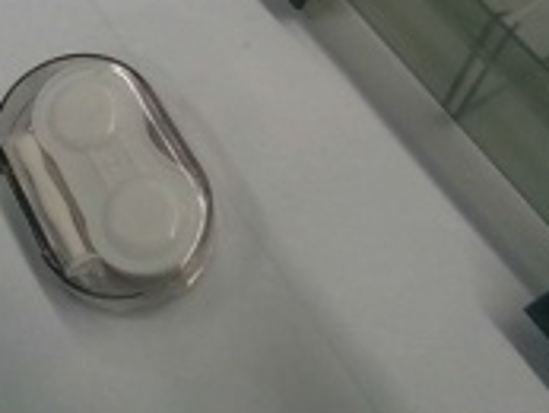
depth from camera for the spot at pixel (x=39, y=1)
(Unit: centimetres) 18.9
depth from camera for the spot at pixel (x=230, y=376)
(Unit: centimetres) 15.7
depth from camera for the spot at pixel (x=150, y=335)
(Unit: centimetres) 15.9
depth from camera for the spot at pixel (x=544, y=204)
(Unit: centimetres) 16.7
depth from camera for the spot at pixel (x=417, y=182)
(Unit: centimetres) 17.5
depth from camera for the spot at pixel (x=318, y=20)
(Unit: centimetres) 19.0
